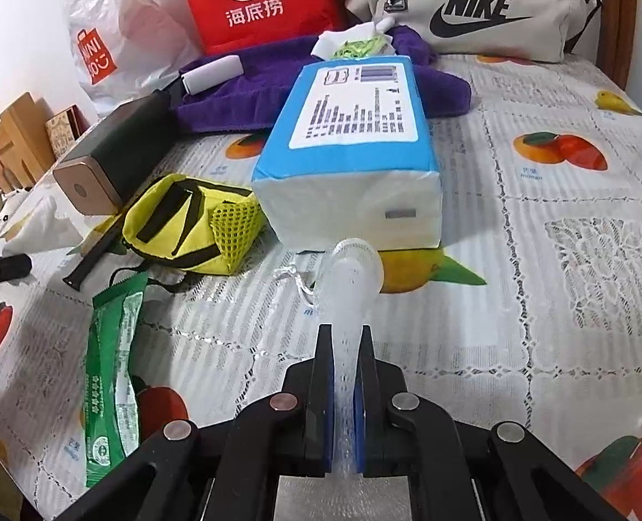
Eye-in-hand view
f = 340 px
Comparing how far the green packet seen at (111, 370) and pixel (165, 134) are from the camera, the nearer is the green packet seen at (111, 370).
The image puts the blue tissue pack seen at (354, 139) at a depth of 15.6 cm.
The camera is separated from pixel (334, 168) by 14.7 cm.
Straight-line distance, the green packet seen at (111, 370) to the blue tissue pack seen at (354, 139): 17.5 cm.
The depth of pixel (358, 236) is 17.6 cm.
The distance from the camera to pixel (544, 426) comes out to 10.4 cm.
